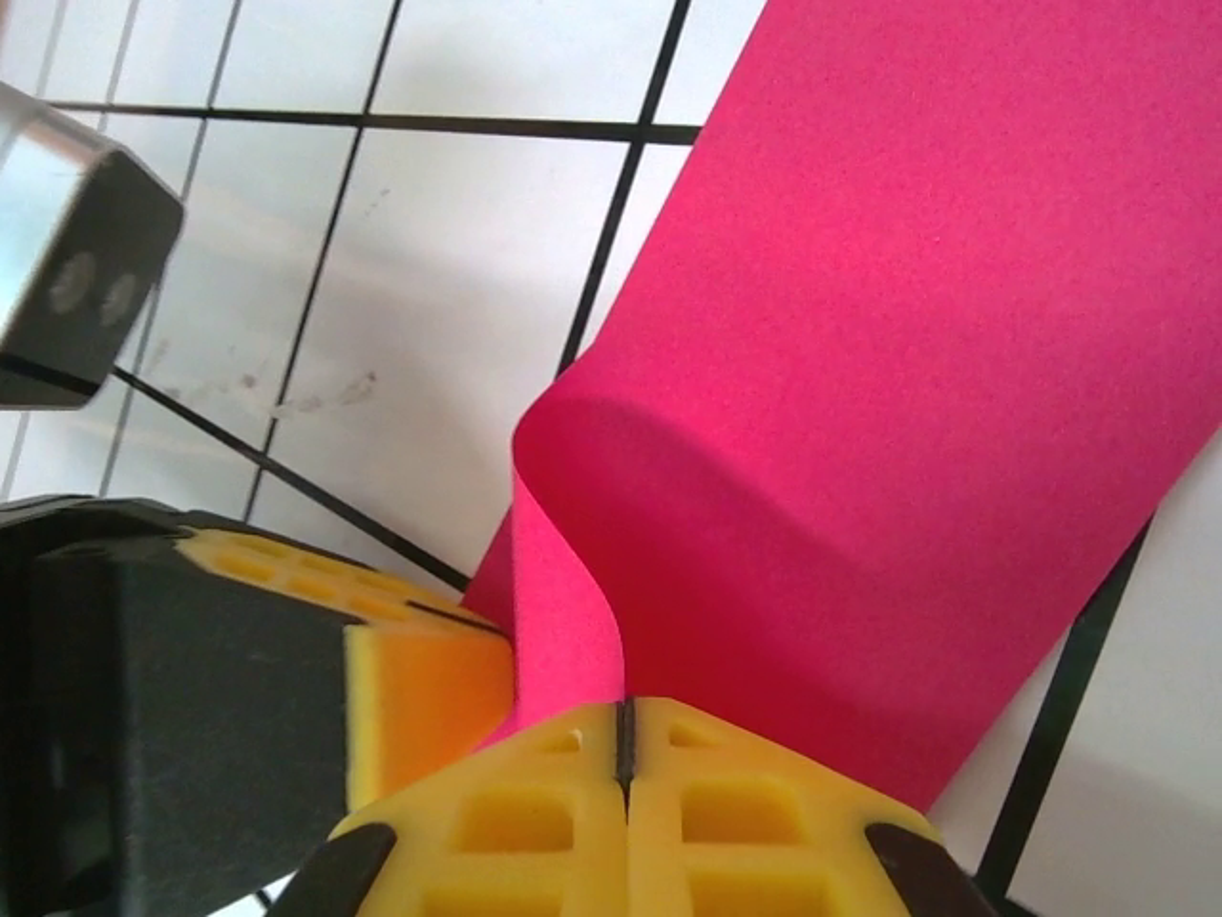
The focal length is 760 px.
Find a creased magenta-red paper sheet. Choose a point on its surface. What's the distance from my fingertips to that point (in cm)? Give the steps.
Where the fingertips would meet: at (627, 745), depth: about 9.3 cm
Creased magenta-red paper sheet: at (898, 381), depth: about 11.3 cm
Forward = object depth - fingertip depth = 11.3 - 9.3 = 2.0 cm
Right of the fingertips: about 4.1 cm
Down from the fingertips: about -4.7 cm
Total distance = sqrt(forward^2 + right^2 + down^2) = sqrt(2.0^2 + 4.1^2 + (-4.7)^2) = 6.5 cm
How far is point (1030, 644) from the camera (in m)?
0.100
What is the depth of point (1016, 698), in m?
0.101
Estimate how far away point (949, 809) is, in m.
0.104
